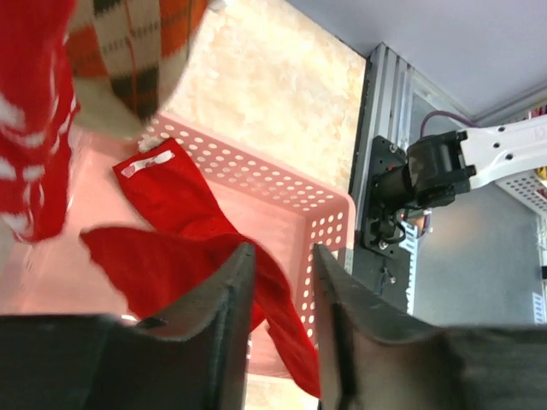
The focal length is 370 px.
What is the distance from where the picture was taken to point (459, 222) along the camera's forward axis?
2.175 ft

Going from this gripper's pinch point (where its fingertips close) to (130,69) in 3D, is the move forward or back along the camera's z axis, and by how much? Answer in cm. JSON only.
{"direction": "forward", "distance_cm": 6.5}

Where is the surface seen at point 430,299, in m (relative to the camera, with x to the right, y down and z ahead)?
(0.245, 0.147, 0.568)

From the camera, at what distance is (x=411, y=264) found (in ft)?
1.87

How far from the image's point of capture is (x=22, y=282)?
26.8cm

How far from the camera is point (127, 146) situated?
1.251 ft

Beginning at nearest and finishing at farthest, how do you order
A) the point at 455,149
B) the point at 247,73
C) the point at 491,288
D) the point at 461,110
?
1. the point at 455,149
2. the point at 247,73
3. the point at 491,288
4. the point at 461,110

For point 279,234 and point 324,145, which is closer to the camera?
point 279,234

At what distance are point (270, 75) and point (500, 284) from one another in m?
0.56

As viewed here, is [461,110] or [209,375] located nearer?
[209,375]

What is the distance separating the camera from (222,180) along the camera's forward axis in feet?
1.41

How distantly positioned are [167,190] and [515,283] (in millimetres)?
685

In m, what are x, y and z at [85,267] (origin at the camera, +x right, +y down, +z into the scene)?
(-0.174, 0.058, 0.345)

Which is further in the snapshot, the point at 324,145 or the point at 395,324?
the point at 324,145

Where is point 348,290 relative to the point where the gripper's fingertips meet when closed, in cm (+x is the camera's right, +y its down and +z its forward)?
(1.6, 0.3, -5.5)

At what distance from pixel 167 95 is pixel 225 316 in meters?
0.18

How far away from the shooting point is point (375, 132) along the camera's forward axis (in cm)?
61.6

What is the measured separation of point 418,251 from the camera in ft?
1.92

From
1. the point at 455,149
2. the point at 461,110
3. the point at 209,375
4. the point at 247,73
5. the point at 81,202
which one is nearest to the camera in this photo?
the point at 209,375

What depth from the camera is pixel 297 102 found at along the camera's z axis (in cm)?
54.8

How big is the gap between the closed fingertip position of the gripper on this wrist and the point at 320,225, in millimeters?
311

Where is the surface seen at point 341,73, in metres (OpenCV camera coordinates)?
(0.115, -0.223, 0.620)

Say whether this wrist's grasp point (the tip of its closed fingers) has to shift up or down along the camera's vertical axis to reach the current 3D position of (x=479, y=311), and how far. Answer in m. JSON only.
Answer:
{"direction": "down", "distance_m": 0.163}

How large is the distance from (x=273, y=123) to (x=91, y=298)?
0.31 meters

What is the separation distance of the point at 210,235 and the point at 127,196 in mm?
92

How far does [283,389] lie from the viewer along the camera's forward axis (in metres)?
0.41

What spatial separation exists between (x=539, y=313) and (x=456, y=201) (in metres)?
0.30
